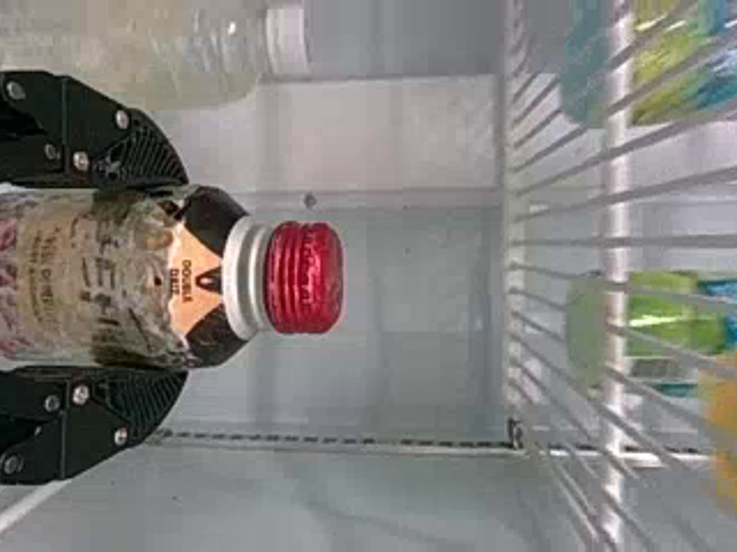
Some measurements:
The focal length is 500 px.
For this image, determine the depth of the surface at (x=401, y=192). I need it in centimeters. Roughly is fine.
38 centimeters
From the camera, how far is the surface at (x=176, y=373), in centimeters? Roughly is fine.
17 centimeters
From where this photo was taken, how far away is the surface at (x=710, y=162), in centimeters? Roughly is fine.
36 centimeters
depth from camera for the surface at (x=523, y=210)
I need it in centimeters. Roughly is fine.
36 centimeters
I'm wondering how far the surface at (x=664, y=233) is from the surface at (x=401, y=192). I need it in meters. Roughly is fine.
0.20 meters
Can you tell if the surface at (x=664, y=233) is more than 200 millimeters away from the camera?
Yes
